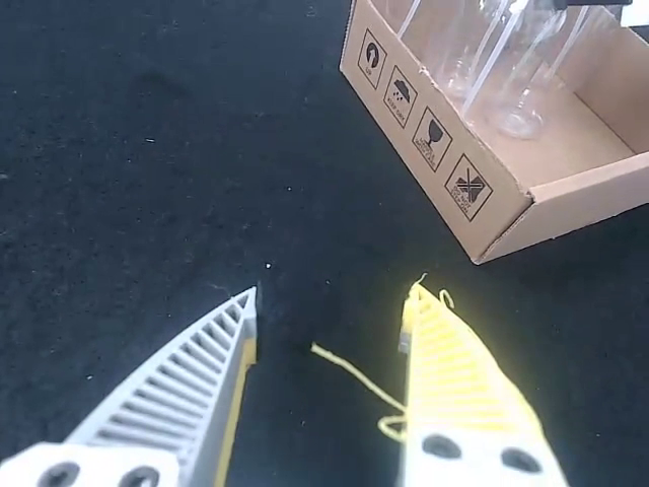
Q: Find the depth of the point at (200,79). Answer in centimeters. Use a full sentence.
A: In camera coordinates, the point at (200,79) has a depth of 27.5 cm.
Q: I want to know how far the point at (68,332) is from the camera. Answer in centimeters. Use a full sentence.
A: From where the picture was taken, the point at (68,332) is about 17.9 cm away.
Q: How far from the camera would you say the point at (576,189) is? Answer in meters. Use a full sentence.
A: The range from the camera to the point at (576,189) is 0.177 m.
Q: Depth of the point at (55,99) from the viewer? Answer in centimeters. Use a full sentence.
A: Along the camera's viewing axis, the point at (55,99) is 25.0 cm out.
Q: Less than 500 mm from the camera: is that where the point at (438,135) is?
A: yep
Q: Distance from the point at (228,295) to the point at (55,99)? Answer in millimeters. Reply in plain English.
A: Straight-line distance, the point at (55,99) to the point at (228,295): 153 mm.
